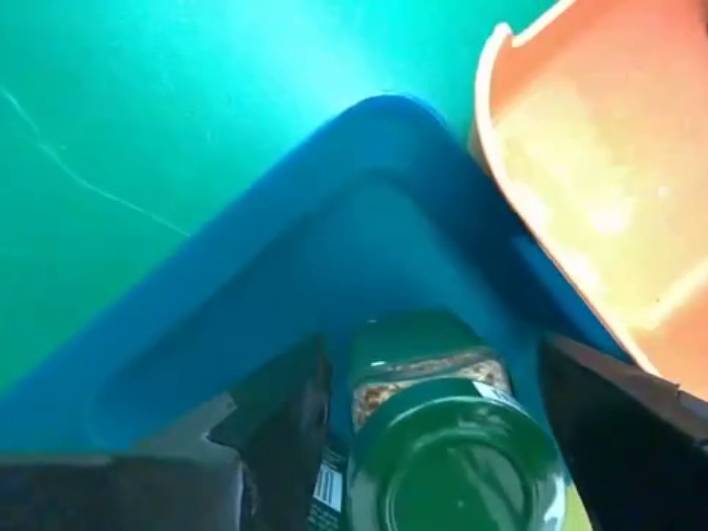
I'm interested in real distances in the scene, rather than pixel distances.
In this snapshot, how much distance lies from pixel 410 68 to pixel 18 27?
15.9cm

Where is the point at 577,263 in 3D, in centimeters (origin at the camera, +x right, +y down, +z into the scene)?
(9.6, -0.1, 19.8)

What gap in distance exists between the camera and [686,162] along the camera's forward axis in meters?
0.197

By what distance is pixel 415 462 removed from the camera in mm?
97

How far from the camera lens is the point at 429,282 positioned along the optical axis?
208 mm

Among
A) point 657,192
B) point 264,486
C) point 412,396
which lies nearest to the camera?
point 264,486

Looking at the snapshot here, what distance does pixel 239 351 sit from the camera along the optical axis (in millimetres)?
211

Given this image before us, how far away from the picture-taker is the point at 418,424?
99 millimetres

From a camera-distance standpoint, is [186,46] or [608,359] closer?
[608,359]

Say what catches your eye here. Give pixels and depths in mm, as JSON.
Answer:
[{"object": "green-lidded jar", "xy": [455, 452], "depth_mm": 97}]

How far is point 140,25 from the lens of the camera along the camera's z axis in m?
0.203

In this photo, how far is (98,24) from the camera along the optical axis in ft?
0.666

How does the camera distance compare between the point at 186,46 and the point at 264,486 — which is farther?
the point at 186,46

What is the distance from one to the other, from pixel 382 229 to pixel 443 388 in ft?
0.362

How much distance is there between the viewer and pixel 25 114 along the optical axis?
0.206m

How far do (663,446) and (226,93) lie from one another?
200 millimetres

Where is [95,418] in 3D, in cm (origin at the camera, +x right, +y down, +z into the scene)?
(-11.1, 6.6, 21.4)

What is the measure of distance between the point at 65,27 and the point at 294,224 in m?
0.121
